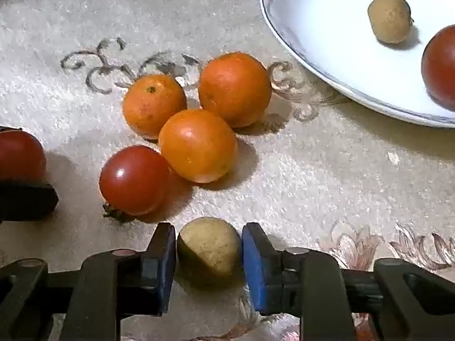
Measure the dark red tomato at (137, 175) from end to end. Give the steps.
Physical span ≈ 2.8 cm
Edges: (120, 210), (151, 148)
Span in the image = √((151 − 120)² + (210 − 148)²) = 69 px
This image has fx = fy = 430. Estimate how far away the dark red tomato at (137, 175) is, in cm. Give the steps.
Depth = focal length × physical span / span in the image = 430 × 2.8 / 69 = 17.4 cm
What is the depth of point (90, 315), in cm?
6.8
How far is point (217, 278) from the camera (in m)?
0.14
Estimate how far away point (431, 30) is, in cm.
23.2
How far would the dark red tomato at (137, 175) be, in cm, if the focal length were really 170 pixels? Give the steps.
Depth = focal length × physical span / span in the image = 170 × 2.8 / 69 = 6.9 cm
